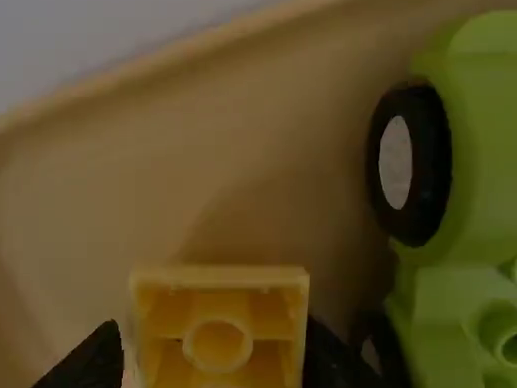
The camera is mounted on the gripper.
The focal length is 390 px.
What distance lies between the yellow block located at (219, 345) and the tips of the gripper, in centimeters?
1.9cm
